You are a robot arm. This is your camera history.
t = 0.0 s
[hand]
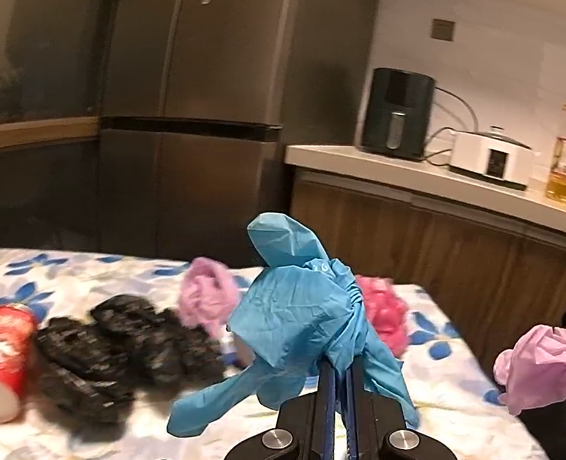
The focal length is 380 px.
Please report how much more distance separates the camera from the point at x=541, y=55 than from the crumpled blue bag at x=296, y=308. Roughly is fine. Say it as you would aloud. Ninety-three centimetres.
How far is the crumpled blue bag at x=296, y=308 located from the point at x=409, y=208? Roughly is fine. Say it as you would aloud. Eighty-three centimetres.
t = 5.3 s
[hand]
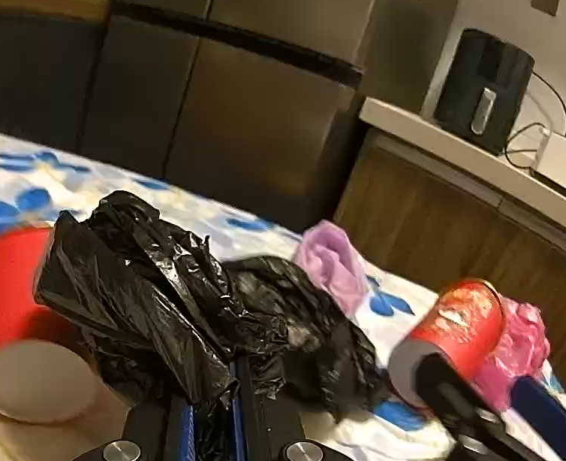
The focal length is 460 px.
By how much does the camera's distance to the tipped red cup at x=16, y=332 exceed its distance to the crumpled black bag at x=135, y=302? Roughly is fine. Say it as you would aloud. Four centimetres.
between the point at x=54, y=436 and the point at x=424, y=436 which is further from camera The point at x=424, y=436.
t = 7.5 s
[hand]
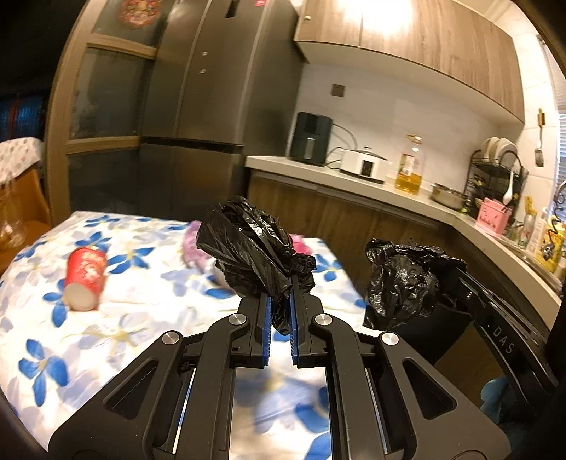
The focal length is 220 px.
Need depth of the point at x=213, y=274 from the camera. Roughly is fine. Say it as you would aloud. Thirty-five centimetres.
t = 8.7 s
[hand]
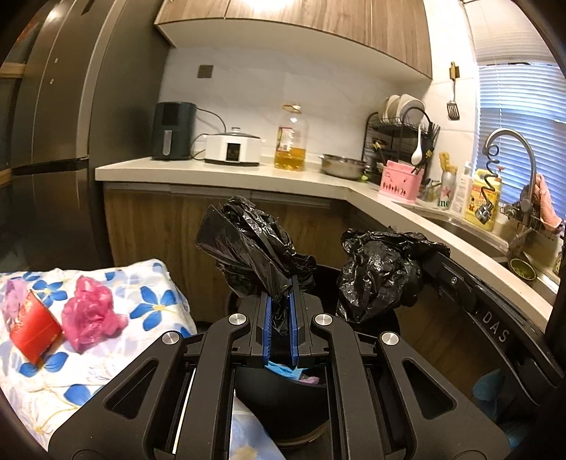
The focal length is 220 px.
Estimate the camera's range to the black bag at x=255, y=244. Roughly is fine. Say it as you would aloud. Eleven centimetres.
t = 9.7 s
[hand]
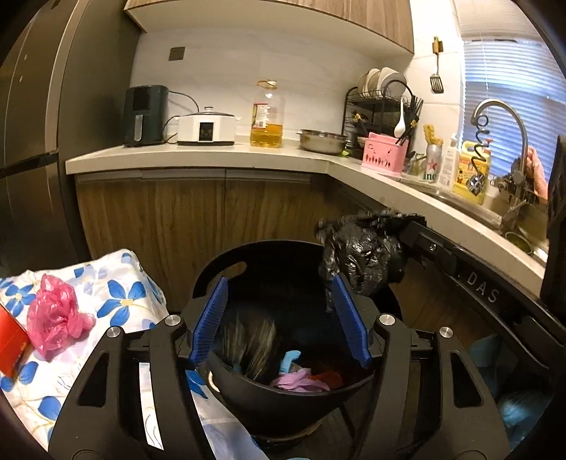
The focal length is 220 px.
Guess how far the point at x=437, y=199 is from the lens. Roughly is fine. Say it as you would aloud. Sixty-six centimetres.
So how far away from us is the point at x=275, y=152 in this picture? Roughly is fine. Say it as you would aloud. Seventy-five centimetres.
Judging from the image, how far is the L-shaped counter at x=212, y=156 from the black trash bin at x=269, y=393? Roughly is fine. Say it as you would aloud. Sixty-three centimetres.
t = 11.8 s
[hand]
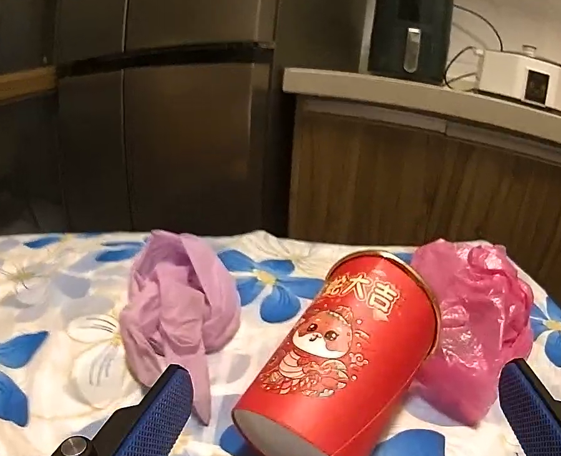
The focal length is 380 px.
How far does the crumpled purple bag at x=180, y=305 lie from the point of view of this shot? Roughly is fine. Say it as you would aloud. Twenty centimetres.
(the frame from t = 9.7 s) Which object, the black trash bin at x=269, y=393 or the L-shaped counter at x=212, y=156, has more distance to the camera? The L-shaped counter.
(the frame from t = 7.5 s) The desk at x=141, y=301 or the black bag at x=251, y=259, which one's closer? The black bag.
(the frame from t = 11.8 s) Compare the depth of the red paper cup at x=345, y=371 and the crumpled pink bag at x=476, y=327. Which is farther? The crumpled pink bag.
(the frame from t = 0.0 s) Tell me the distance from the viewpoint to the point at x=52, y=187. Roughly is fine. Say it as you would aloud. One hundred thirteen centimetres.
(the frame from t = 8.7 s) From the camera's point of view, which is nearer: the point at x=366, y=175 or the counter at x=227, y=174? The counter at x=227, y=174.
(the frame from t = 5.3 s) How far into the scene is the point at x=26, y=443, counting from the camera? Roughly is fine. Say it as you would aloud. Fifteen centimetres.
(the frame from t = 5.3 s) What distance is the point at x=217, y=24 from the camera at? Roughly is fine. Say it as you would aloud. Ninety-two centimetres.
